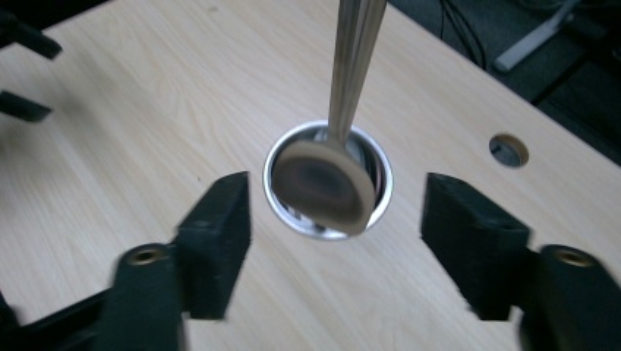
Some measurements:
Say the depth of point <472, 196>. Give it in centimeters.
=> about 8.3 cm
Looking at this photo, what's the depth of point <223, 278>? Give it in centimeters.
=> about 7.3 cm
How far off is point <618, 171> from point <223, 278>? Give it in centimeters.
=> about 50.2 cm
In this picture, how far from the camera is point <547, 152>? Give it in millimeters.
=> about 391 mm
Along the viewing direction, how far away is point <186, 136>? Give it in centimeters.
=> about 38.3 cm
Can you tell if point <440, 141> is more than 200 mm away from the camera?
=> yes
